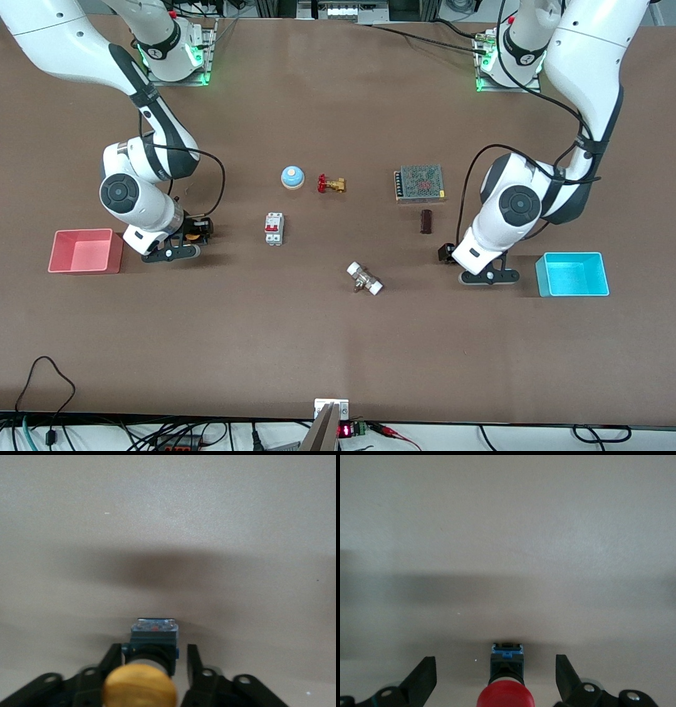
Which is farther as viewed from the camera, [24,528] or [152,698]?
[24,528]

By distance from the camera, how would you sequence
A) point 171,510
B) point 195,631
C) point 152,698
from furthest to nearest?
point 195,631 > point 171,510 > point 152,698

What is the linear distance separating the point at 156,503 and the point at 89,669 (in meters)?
0.124

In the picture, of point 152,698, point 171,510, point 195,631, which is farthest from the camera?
point 195,631

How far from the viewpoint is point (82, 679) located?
0.357 feet

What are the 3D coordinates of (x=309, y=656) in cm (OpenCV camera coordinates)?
(12.5, 6.6, 17.9)

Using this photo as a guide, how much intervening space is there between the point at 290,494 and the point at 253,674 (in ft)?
0.509

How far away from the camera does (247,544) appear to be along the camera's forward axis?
16.1cm

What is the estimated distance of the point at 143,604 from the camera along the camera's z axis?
17.4 centimetres

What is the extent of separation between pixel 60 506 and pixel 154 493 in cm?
7.5

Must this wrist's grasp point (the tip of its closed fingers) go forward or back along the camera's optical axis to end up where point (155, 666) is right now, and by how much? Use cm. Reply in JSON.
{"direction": "back", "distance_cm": 5.3}

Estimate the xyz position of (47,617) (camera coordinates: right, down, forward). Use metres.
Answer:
(-0.109, 0.032, 0.180)

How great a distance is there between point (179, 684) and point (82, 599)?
11.9cm

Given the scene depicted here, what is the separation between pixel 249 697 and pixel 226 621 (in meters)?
0.084

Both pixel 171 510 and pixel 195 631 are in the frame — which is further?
pixel 195 631

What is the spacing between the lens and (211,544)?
0.531ft

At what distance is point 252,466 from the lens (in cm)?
14.9

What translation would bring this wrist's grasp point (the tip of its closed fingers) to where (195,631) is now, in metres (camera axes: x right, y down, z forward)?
(0.034, -0.016, 0.014)

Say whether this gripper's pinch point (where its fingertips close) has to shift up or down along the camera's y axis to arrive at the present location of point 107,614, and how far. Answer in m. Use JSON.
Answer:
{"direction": "up", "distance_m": 0.031}

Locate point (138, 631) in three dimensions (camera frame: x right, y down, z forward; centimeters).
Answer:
(-2.3, 3.7, 15.1)

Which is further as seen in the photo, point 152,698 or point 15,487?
point 15,487

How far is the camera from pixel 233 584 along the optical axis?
16.8 centimetres

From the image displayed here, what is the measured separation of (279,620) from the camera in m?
0.173

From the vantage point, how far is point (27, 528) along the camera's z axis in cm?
16.4

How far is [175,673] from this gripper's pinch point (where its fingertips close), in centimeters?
3.8

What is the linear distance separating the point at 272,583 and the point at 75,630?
0.572 ft

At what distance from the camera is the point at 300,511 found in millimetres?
154
